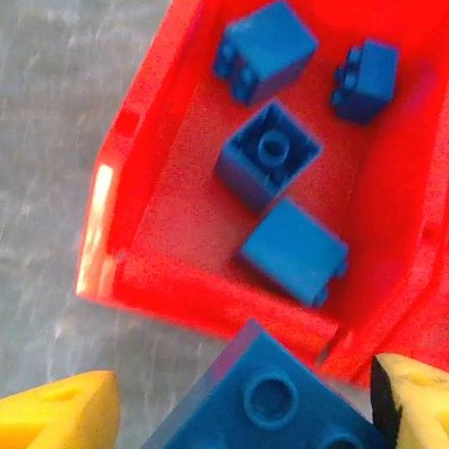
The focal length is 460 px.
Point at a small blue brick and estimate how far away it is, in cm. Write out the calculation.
Pixel: (289, 246)
Edges: (260, 224), (330, 278)
Apparent size = √((330 − 260)² + (278 − 224)²) = 88 px
True size ≈ 3.8 cm
Distance from the camera = focal length × true size / apparent size = 460 × 3.8 / 88 = 19.9 cm
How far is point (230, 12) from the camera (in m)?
0.23
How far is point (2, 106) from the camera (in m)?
0.23
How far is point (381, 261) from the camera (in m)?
0.18
